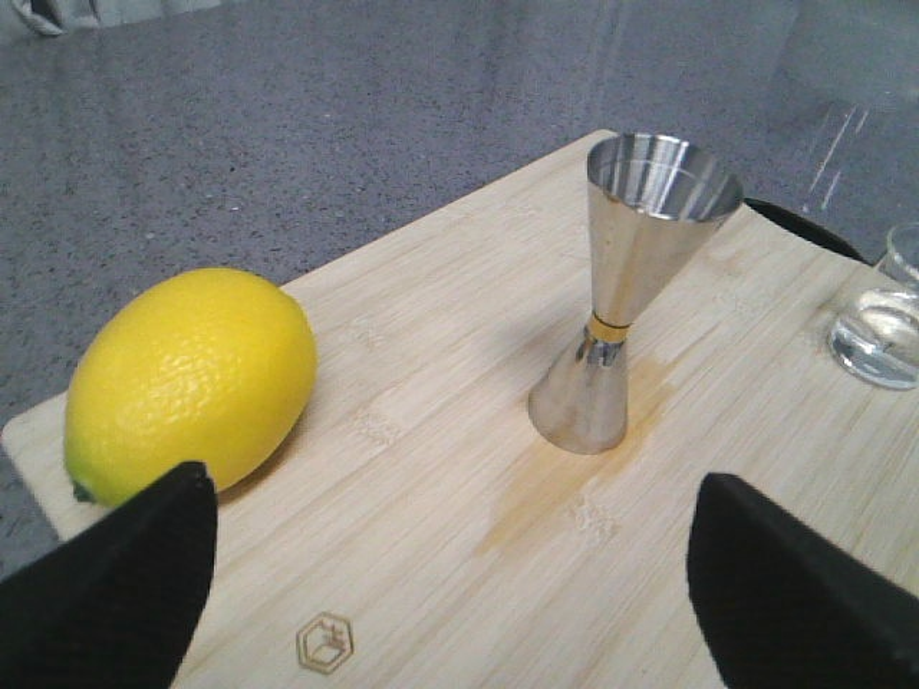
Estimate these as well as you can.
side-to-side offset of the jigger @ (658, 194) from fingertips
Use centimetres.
6.4 centimeters right

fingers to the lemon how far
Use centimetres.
~12.0 centimeters

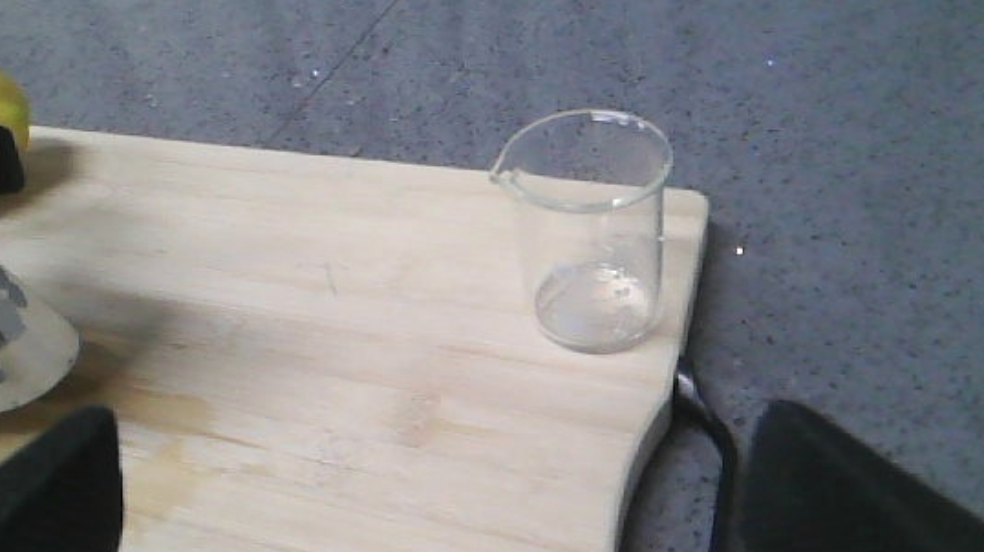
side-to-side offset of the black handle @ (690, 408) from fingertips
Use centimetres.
7.3 centimeters right

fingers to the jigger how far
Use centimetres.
~20.4 centimeters

